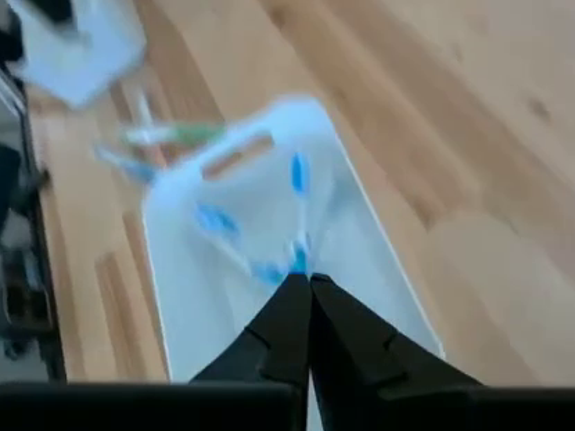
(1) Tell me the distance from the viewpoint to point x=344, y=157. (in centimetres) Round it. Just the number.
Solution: 28
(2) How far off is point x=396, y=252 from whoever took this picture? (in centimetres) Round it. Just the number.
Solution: 30
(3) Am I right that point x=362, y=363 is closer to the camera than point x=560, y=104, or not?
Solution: Yes.
